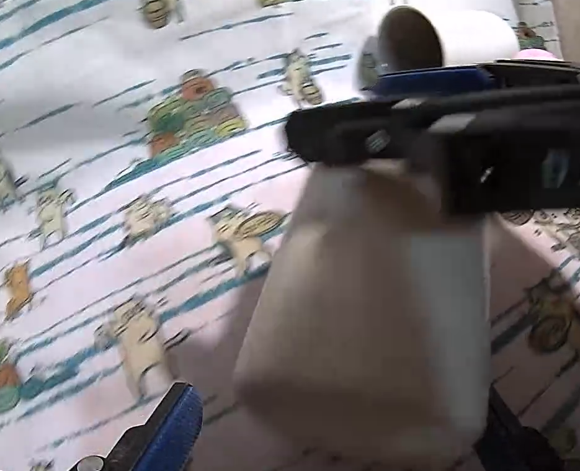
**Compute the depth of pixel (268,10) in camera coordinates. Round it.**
Somewhere near 24 cm.

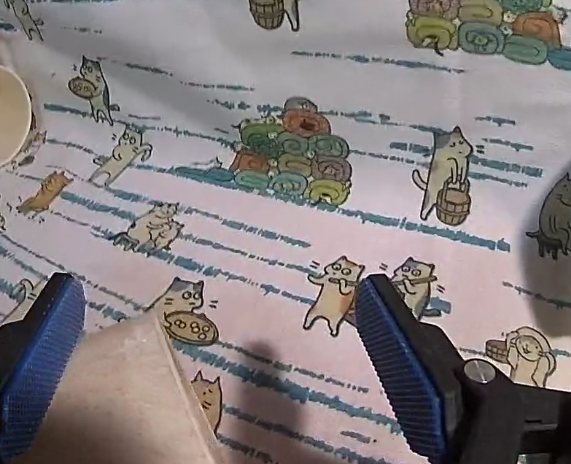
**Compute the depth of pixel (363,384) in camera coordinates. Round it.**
Somewhere near 17 cm.

